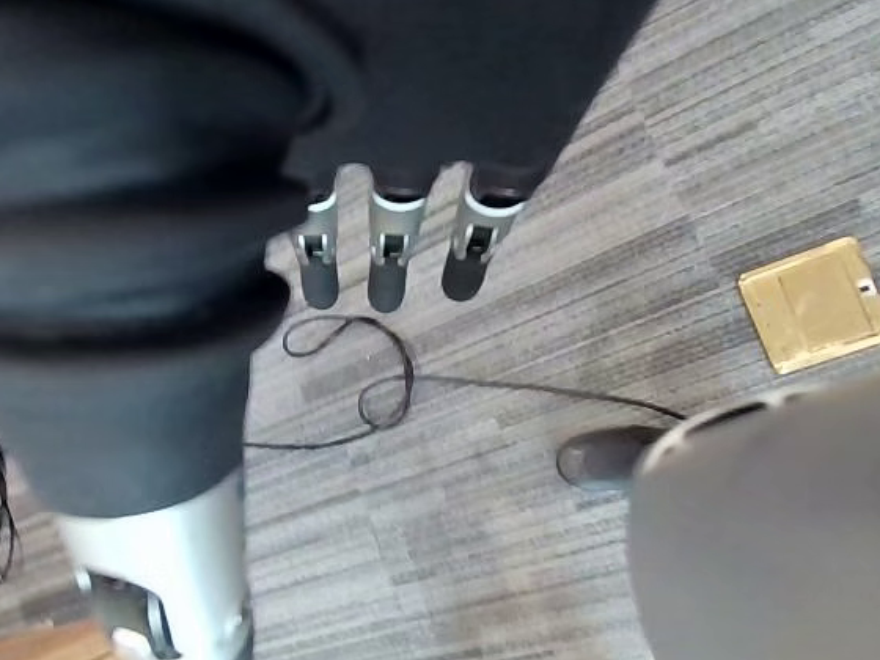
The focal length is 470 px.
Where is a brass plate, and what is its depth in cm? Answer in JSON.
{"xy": [817, 299], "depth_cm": 52.2}
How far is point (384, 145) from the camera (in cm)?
6.0
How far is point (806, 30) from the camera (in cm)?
54.1
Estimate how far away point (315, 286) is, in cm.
17.5
